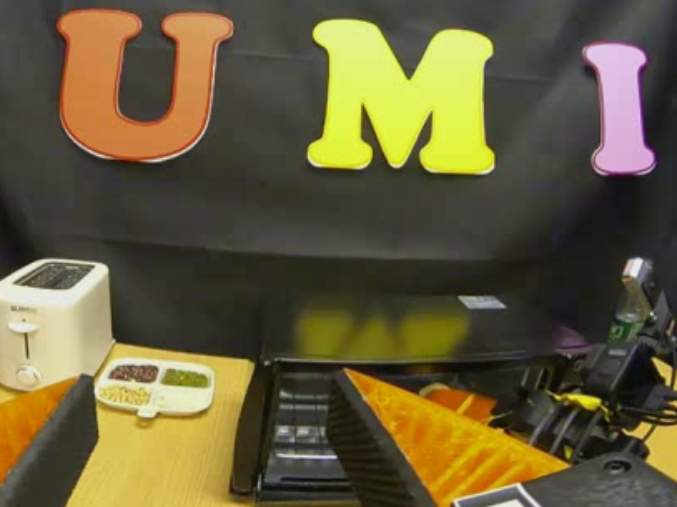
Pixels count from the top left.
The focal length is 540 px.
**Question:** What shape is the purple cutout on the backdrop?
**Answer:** The letter I

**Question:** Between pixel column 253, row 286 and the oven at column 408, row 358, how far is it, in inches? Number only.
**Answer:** 19.4

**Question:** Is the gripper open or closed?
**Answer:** It is open.

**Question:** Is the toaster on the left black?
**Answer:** No, the toaster is white.

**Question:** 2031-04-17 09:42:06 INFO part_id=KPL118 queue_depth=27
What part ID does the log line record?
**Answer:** The part ID in the log line is KPL118.

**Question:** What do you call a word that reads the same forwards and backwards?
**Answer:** A palindrome

